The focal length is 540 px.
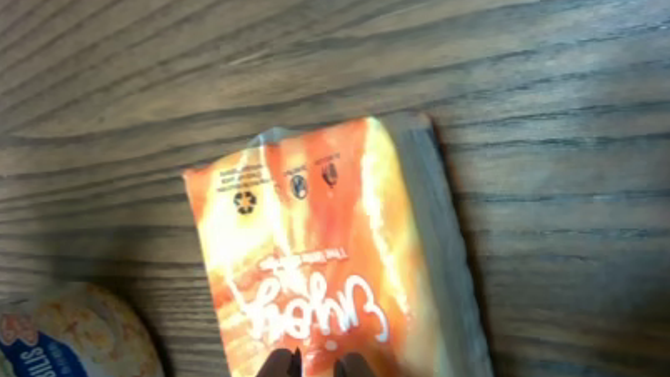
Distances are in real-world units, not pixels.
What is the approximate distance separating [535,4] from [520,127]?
0.023m

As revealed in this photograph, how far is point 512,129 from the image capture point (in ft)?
0.347

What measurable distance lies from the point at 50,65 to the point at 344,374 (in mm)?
153

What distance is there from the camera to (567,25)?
3.90 inches

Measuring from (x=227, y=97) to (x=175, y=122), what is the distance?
0.020 metres

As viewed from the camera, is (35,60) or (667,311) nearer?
(667,311)

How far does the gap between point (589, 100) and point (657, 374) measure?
5.0cm

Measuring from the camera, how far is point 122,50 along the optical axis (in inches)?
6.30

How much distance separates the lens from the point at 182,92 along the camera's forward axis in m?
0.149

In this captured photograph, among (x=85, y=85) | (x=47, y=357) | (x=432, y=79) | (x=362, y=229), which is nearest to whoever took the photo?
(x=362, y=229)

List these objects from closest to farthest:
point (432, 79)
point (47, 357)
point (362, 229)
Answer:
1. point (362, 229)
2. point (432, 79)
3. point (47, 357)

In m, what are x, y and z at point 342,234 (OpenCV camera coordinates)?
(0.001, 0.008, 0.095)

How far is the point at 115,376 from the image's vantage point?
0.478 ft

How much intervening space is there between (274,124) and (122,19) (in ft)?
0.211

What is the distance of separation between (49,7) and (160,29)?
54 millimetres

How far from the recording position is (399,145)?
0.093 metres

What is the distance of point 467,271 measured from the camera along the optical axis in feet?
0.364

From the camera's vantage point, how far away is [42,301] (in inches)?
6.00

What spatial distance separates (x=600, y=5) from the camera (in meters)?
0.096

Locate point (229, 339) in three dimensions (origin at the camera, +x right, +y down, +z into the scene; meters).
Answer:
(-0.022, 0.032, 0.114)

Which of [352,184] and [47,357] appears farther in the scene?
[47,357]

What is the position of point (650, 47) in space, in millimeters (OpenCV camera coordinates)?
(54, -24, 93)

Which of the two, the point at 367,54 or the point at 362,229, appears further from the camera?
the point at 367,54
